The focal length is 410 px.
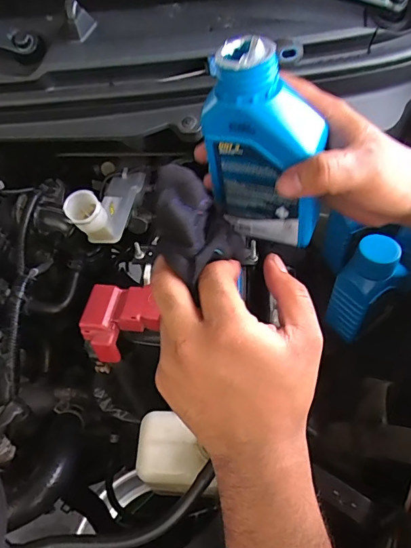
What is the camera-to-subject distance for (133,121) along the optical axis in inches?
17.68

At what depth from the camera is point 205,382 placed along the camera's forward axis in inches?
9.03

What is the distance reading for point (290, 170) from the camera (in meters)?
0.252

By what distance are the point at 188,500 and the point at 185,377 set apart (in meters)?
0.183

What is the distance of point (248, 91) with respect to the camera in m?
0.234

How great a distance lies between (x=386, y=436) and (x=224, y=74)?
28.3 centimetres

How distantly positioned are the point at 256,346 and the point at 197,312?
0.132 ft

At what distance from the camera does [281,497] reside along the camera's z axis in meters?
0.230

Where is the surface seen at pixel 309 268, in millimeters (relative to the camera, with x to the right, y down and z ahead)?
(156, -8, 618)

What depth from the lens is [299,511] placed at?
0.230 meters

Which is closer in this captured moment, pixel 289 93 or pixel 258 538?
pixel 258 538

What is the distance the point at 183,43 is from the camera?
0.429 metres

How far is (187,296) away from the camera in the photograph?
24.4cm

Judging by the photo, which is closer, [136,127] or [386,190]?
[386,190]

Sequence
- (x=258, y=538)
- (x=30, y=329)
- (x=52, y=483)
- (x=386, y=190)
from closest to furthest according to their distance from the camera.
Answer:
1. (x=258, y=538)
2. (x=386, y=190)
3. (x=52, y=483)
4. (x=30, y=329)

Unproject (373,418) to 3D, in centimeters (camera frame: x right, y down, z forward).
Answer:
(13.5, 11.6, 33.1)

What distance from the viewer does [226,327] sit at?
221 millimetres

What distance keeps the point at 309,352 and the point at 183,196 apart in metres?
0.117

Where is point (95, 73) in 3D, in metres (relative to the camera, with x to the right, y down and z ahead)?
(-0.117, -0.213, 0.440)

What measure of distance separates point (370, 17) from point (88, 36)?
34.0cm

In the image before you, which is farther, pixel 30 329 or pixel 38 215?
pixel 30 329

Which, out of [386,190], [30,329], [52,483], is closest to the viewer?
[386,190]

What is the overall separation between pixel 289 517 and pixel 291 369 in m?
0.080
